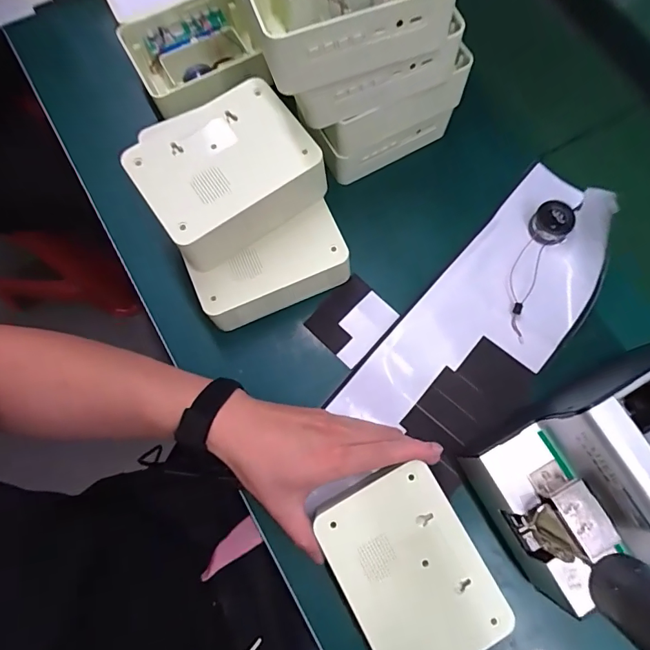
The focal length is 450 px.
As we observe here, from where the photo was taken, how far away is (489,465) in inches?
12.97

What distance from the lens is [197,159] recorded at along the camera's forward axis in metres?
0.371

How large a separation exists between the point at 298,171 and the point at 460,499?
0.314m

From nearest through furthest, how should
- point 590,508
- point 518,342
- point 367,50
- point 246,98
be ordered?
point 590,508, point 367,50, point 246,98, point 518,342

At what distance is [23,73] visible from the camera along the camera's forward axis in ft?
1.838

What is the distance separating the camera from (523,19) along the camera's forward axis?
0.531 metres

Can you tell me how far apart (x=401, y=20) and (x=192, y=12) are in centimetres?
31.1

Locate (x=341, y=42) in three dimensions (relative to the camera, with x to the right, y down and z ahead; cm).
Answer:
(1.2, -19.6, 31.2)

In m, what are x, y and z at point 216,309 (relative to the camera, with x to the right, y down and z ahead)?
(-0.094, -0.013, 0.392)

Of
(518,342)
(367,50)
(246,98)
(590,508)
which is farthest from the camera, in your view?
(518,342)

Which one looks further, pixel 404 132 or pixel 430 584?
pixel 404 132

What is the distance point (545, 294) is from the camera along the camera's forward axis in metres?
0.437

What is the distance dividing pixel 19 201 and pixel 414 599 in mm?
699

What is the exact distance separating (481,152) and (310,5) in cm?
42.2

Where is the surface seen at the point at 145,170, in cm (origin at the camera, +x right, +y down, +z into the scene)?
(-14.4, -12.4, 36.8)

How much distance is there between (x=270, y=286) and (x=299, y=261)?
0.036m

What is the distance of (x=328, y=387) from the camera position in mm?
429

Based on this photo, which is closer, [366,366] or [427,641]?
[427,641]

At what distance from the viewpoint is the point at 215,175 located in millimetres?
361

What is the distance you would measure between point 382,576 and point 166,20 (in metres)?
0.597

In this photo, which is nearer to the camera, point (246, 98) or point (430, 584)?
point (430, 584)

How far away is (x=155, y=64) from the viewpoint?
20.04 inches

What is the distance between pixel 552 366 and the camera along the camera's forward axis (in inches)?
16.54
